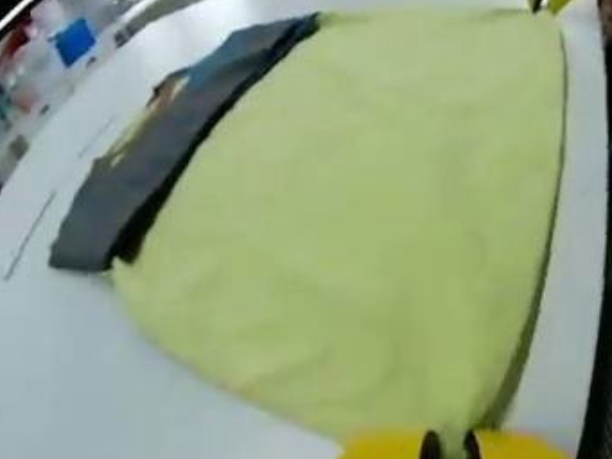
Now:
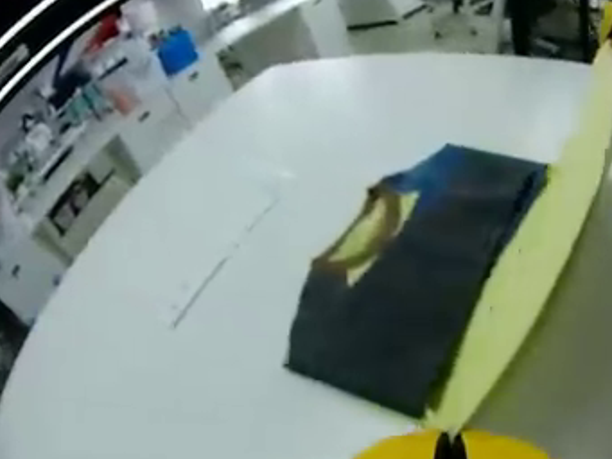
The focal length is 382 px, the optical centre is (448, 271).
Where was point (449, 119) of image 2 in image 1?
[282, 8]
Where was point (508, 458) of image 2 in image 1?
on the gripper
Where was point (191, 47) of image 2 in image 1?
[88, 33]
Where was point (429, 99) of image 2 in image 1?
[270, 0]
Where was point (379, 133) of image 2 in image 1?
[212, 38]
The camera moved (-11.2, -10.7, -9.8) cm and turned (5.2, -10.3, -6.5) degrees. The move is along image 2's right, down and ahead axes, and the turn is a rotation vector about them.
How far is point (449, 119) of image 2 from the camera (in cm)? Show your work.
Same point in image 1: (282, 8)
Lens distortion: too large to triangulate
Depth by eye ≈ 55.2 cm
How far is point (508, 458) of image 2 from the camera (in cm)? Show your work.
Same point in image 1: it moves with the camera, so can't triangulate
Depth by eye ≈ 9.2 cm
